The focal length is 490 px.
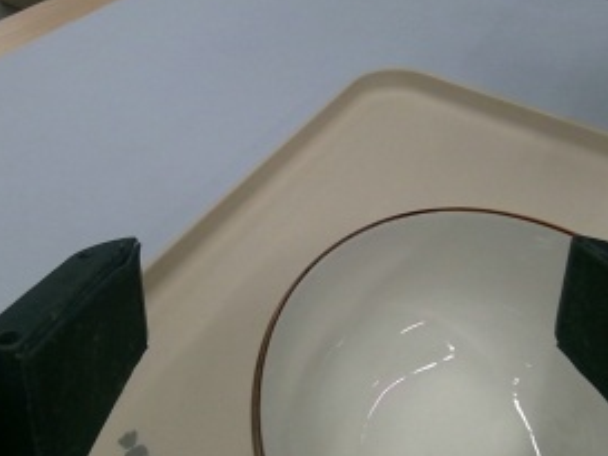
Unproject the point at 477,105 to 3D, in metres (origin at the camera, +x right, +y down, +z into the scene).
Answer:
(0.101, -0.071, 0.283)

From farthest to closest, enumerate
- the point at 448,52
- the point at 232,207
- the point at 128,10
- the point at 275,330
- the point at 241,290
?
the point at 128,10 → the point at 448,52 → the point at 232,207 → the point at 241,290 → the point at 275,330

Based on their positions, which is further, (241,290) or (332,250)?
(241,290)

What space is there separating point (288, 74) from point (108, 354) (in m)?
0.270

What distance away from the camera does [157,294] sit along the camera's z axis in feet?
0.661

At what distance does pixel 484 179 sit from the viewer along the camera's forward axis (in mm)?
250

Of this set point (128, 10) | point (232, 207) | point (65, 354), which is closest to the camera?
point (65, 354)

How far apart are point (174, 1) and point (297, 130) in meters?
0.208

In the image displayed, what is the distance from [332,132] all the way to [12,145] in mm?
181

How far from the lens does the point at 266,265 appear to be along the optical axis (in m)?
0.213

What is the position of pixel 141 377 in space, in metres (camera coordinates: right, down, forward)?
(-0.061, 0.056, 0.179)

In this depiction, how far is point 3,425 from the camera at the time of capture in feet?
0.196

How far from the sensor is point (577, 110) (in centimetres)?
28.7

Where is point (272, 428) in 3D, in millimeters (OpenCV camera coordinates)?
(-8, 49, 116)

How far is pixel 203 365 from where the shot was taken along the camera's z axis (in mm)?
182

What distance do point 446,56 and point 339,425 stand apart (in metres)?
0.260

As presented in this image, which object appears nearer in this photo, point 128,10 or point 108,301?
point 108,301

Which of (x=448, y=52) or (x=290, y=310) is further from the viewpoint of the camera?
(x=448, y=52)

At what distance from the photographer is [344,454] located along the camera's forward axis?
0.161m

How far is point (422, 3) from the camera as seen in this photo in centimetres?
38.1

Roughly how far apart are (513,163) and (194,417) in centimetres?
20.1

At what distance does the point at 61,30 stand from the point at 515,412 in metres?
0.380

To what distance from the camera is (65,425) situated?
6.6 centimetres
